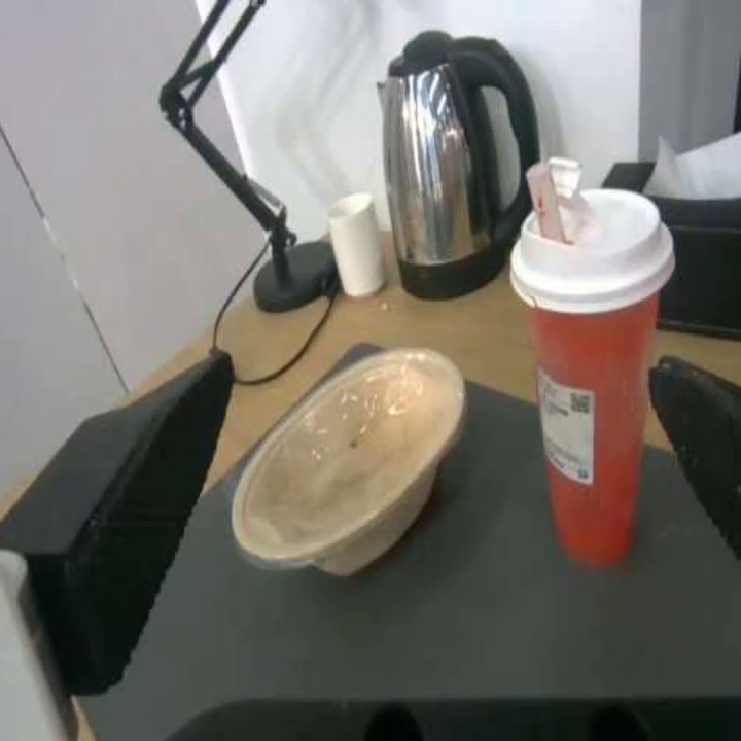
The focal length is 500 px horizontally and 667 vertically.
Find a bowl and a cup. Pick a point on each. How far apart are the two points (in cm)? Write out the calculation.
Bowl: at (337, 482), depth ~ 44.8 cm
Cup: at (591, 289), depth ~ 25.6 cm
Gap in the image plane ~ 18.7 cm
Depth gap = 44.8 - 25.6 = 19.2 cm
Distance = sqrt(gap in the image plane**2 + depth gap**2) = sqrt(18.7**2 + 19.2**2) = 26.8 cm
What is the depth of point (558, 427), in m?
0.316
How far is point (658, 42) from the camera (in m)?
0.554
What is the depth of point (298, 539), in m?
0.378
